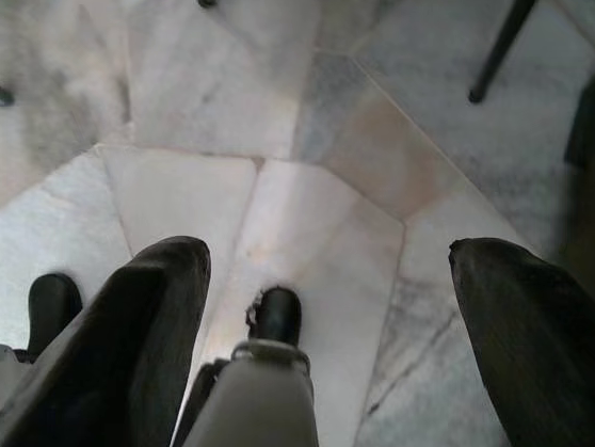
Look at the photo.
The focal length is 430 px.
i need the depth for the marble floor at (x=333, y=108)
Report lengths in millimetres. 655
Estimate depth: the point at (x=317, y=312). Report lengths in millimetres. 647
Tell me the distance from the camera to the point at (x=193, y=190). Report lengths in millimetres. 652
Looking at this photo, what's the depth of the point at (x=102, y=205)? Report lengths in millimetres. 651
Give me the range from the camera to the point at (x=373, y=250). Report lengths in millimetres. 649
